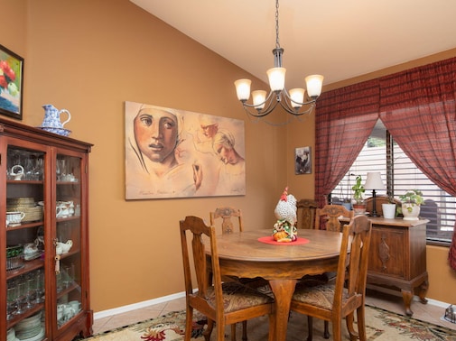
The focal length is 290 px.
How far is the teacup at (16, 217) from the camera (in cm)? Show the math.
Endpoints: (5, 215), (25, 215)
True span ~ 11.9 cm
Apparent span = 25 - 5 = 20 px
Distance from the camera = focal length * true span / apparent span = 290 * 11.9 / 20 = 172.6 cm
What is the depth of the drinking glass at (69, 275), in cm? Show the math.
Endpoints: (69, 265), (71, 286)
True span ~ 16.6 cm
Apparent span = sqrt((71 - 69)**2 + (286 - 265)**2) = 21 px
Distance from the camera = focal length * true span / apparent span = 290 * 16.6 / 21 = 229.2 cm
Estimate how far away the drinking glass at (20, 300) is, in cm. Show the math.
Endpoints: (19, 282), (21, 313)
True span ~ 20.4 cm
Apparent span = sqrt((21 - 19)**2 + (313 - 282)**2) = 31 px
Distance from the camera = focal length * true span / apparent span = 290 * 20.4 / 31 = 190.8 cm
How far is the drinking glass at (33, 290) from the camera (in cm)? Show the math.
Endpoints: (31, 274), (33, 306)
True span ~ 21.5 cm
Apparent span = sqrt((33 - 31)**2 + (306 - 274)**2) = 32 px
Distance from the camera = focal length * true span / apparent span = 290 * 21.5 / 32 = 194.8 cm
